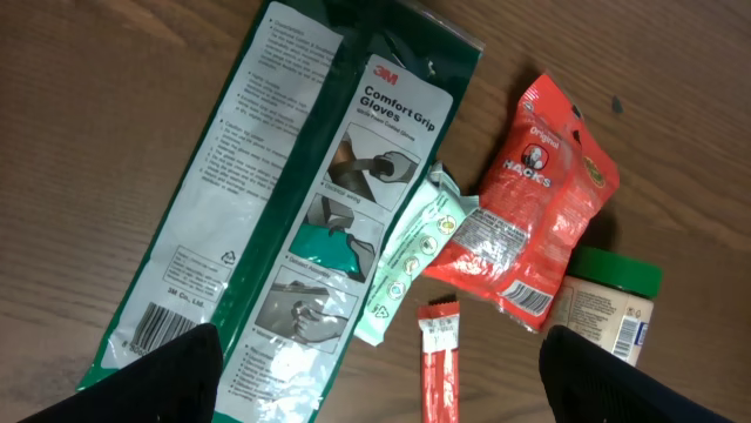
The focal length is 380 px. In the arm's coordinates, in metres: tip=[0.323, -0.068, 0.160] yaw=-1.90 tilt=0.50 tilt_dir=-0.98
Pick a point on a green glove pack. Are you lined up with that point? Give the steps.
Green glove pack: at (293, 200)
Where the gripper would land: (303, 253)
Offset right in the image: about -0.005 m
Offset up in the image: about 0.032 m
Image right, in the arm's axes = (cos(yaw), sin(yaw)) = (cos(-1.90), sin(-1.90)) = (-0.323, -0.946)
Image up, in the arm's axes = (-sin(yaw), cos(yaw)) = (0.946, -0.323)
Move = offset right * image right + offset up * image up = -0.005 * (-0.323, -0.946) + 0.032 * (0.946, -0.323) = (0.032, -0.006) m
Goal = tip + move = (0.323, -0.068) + (0.032, -0.006) = (0.355, -0.074) m
Distance to move = sqrt(0.032^2 + (-0.006)^2) = 0.033 m
Lined up (within 0.02 m)? 0.033 >= 0.02, so no
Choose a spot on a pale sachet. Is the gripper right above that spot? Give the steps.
Pale sachet: at (411, 264)
Where the gripper would land: (303, 253)
Offset right in the image: about 0.072 m
Offset up in the image: about -0.011 m
Image right, in the arm's axes = (cos(yaw), sin(yaw)) = (cos(-1.90), sin(-1.90)) = (-0.323, -0.946)
Image up, in the arm's axes = (-sin(yaw), cos(yaw)) = (0.946, -0.323)
Move = offset right * image right + offset up * image up = 0.072 * (-0.323, -0.946) + (-0.011) * (0.946, -0.323) = (-0.034, -0.065) m
Goal = tip + move = (0.323, -0.068) + (-0.034, -0.065) = (0.289, -0.133) m
Distance to move = sqrt((-0.034)^2 + (-0.065)^2) = 0.073 m
Lined up (within 0.02 m)? 0.073 >= 0.02, so no
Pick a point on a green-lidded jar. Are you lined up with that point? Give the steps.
Green-lidded jar: at (610, 300)
Where the gripper would land: (303, 253)
Offset right in the image: about 0.208 m
Offset up in the image: about -0.037 m
Image right, in the arm's axes = (cos(yaw), sin(yaw)) = (cos(-1.90), sin(-1.90)) = (-0.323, -0.946)
Image up, in the arm's axes = (-sin(yaw), cos(yaw)) = (0.946, -0.323)
Move = offset right * image right + offset up * image up = 0.208 * (-0.323, -0.946) + (-0.037) * (0.946, -0.323) = (-0.102, -0.185) m
Goal = tip + move = (0.323, -0.068) + (-0.102, -0.185) = (0.221, -0.253) m
Distance to move = sqrt((-0.102)^2 + (-0.185)^2) = 0.211 m
Lined up (within 0.02 m)? 0.211 >= 0.02, so no
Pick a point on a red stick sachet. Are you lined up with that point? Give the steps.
Red stick sachet: at (438, 364)
Where the gripper would land: (303, 253)
Offset right in the image: about 0.104 m
Offset up in the image: about -0.094 m
Image right, in the arm's axes = (cos(yaw), sin(yaw)) = (cos(-1.90), sin(-1.90)) = (-0.323, -0.946)
Image up, in the arm's axes = (-sin(yaw), cos(yaw)) = (0.946, -0.323)
Move = offset right * image right + offset up * image up = 0.104 * (-0.323, -0.946) + (-0.094) * (0.946, -0.323) = (-0.123, -0.068) m
Goal = tip + move = (0.323, -0.068) + (-0.123, -0.068) = (0.200, -0.136) m
Distance to move = sqrt((-0.123)^2 + (-0.068)^2) = 0.141 m
Lined up (within 0.02 m)? 0.141 >= 0.02, so no
